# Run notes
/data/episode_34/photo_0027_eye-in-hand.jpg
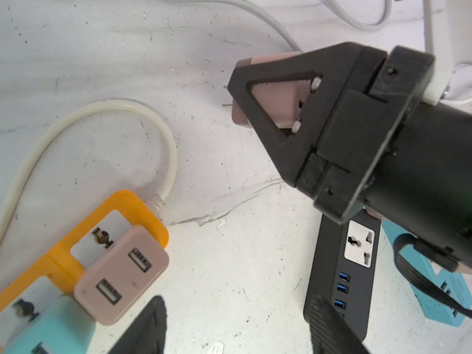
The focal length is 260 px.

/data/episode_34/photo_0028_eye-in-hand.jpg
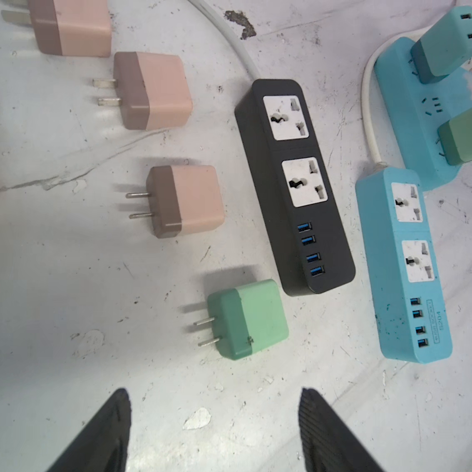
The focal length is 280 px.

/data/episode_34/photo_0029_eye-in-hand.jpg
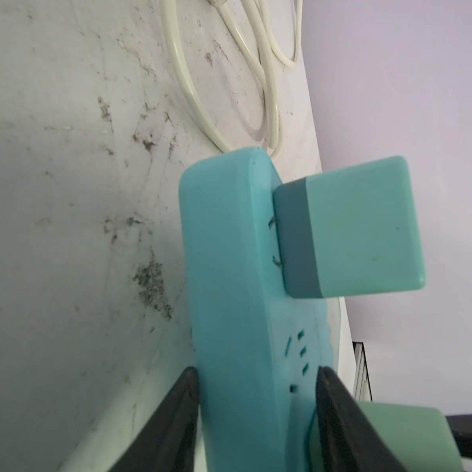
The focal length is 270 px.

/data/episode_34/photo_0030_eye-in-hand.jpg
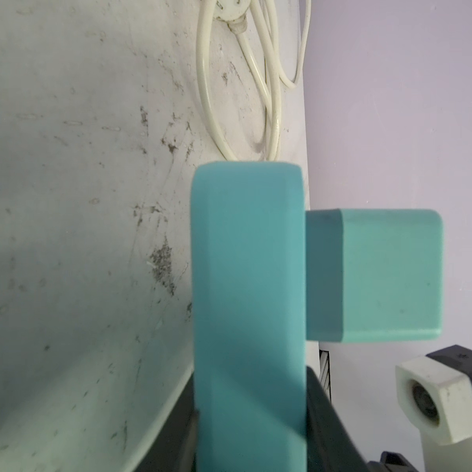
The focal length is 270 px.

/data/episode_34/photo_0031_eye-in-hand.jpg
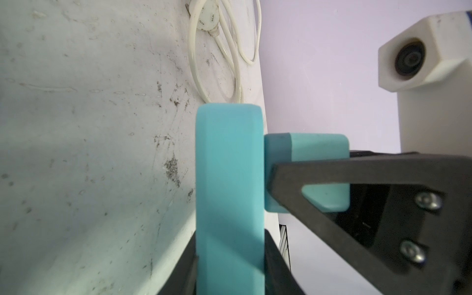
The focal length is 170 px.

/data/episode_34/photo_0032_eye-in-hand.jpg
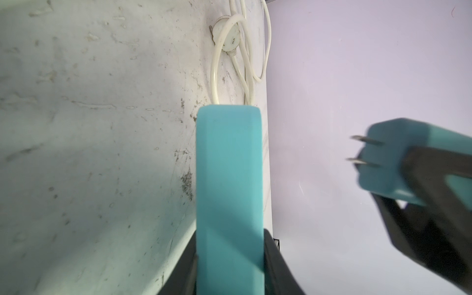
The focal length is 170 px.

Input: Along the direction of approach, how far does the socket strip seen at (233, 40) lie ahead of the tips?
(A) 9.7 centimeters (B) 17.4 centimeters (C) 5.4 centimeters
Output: (B) 17.4 centimeters
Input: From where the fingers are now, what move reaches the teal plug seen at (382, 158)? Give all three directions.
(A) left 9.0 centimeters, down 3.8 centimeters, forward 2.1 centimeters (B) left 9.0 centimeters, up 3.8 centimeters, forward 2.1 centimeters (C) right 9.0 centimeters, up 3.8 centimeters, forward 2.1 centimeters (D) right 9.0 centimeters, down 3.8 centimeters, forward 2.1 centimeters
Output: (C) right 9.0 centimeters, up 3.8 centimeters, forward 2.1 centimeters
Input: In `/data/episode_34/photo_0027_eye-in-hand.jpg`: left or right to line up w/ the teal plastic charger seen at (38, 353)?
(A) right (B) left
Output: (B) left
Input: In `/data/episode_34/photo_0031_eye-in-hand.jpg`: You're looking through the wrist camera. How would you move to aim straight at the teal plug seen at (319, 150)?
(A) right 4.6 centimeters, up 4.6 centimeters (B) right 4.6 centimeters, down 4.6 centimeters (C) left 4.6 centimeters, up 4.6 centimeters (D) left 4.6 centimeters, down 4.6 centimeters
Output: (A) right 4.6 centimeters, up 4.6 centimeters
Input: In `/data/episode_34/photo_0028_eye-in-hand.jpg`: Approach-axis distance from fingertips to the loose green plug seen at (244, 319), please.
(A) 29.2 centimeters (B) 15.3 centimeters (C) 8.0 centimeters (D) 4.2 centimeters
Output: (C) 8.0 centimeters
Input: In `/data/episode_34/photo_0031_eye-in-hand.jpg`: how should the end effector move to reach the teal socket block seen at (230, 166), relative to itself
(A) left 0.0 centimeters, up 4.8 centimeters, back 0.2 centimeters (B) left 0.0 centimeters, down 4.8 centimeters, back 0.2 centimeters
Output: (A) left 0.0 centimeters, up 4.8 centimeters, back 0.2 centimeters
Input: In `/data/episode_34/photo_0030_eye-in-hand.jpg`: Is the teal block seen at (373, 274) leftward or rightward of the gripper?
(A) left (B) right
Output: (B) right
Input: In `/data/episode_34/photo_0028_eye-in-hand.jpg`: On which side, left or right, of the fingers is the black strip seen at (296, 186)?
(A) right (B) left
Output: (A) right
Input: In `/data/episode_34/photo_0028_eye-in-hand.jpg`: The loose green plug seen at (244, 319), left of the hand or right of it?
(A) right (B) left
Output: (A) right
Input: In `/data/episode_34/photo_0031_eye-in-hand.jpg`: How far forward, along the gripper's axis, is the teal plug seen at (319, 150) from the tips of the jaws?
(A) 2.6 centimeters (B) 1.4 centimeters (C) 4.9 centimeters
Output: (B) 1.4 centimeters
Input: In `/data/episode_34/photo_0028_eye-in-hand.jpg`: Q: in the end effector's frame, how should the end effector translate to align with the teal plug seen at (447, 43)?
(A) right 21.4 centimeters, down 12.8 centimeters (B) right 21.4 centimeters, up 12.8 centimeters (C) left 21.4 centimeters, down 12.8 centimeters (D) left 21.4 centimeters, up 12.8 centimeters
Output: (B) right 21.4 centimeters, up 12.8 centimeters
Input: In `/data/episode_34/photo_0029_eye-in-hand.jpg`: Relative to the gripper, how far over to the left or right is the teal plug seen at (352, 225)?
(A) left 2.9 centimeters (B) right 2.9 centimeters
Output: (B) right 2.9 centimeters
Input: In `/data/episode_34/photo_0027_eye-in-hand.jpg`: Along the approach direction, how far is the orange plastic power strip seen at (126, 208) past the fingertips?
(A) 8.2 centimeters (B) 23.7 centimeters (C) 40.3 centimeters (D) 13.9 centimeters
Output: (A) 8.2 centimeters
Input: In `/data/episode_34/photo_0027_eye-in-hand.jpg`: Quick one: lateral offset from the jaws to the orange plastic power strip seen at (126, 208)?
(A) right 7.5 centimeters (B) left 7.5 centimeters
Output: (B) left 7.5 centimeters
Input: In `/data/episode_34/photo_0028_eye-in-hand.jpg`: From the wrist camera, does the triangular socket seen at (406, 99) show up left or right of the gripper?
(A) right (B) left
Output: (A) right
